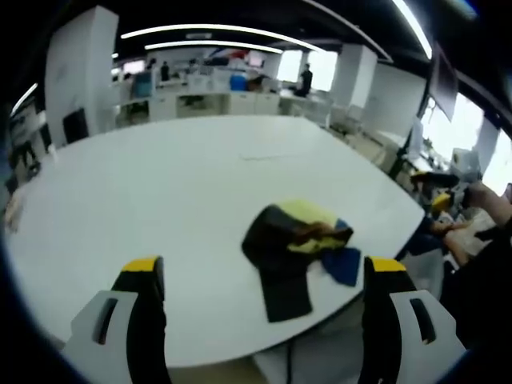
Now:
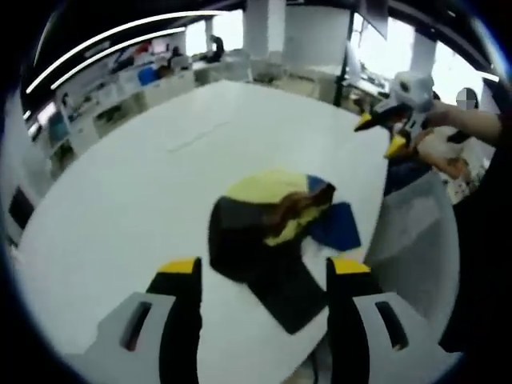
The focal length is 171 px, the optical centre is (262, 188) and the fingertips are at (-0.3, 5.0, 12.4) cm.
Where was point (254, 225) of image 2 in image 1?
[287, 229]
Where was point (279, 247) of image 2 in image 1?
[296, 255]
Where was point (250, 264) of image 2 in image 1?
[270, 257]
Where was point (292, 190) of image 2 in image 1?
[322, 220]
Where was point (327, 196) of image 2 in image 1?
[345, 236]
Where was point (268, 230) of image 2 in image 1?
[294, 239]
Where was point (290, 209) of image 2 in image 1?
[315, 231]
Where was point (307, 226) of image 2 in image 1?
[322, 252]
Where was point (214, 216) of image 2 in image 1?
[262, 214]
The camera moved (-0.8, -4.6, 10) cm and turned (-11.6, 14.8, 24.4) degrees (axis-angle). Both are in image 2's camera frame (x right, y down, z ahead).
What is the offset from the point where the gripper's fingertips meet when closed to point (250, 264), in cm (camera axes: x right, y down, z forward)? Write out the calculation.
Match in image 1: (270, 257)
Lens distortion: small
With the camera's turn undone = (270, 257) rotated by (11.6, -14.8, -24.4) degrees = (247, 220)
Shift in y = 220 - 264 = -44 px
Pixels from centre = 220 - 188 = 32 px
Depth = (focal length * move down - pixels from centre * move ahead) / shift = (171 * (-4.6) - 32 * 10) / (-44) = (-786.6 - 320) / (-44) = -1106.6 / (-44) = 25.1 cm
Right of the camera: about -2.0 cm
Down from the camera: about 12.1 cm
From the fingertips = (right, down, depth) - fingertips = (-2.0, 12.1, 25.1) - (-0.3, 5.0, 12.4) = (-1.7, 7.1, 12.7) cm
Between the fingers? no
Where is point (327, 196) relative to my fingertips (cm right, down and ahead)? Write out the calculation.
Match in image 1: (345, 236)
Lens distortion: too large to triangulate
Depth by eye: about 29.2 cm
Right of the camera: about 11.7 cm
Down from the camera: about 1.5 cm
From the fingertips = (right, down, depth) - fingertips = (11.7, 1.5, 29.2) - (-0.3, 5.0, 12.4) = (12.0, -3.5, 16.8) cm
Between the fingers? no
